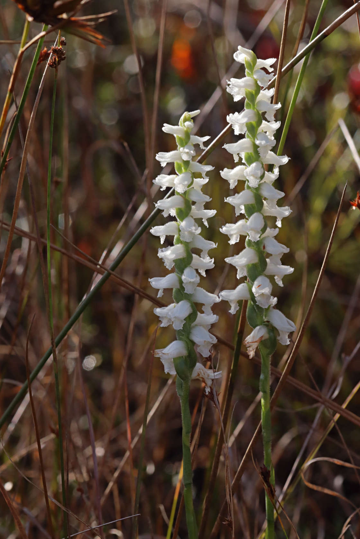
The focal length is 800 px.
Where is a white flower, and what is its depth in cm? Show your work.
Location: (174, 313)
Endpoints: (159, 318), (191, 309)
Apparent size = sqrt((191 - 159)^2 + (318 - 309)^2) = 33 px
Real size ≈ 1.1 cm
Distance from the camera = focal length * real size / apparent size = 800 * 1.1 / 33 = 26.7 cm
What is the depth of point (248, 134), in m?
0.260
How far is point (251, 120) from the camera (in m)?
0.259
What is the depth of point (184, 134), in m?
0.258
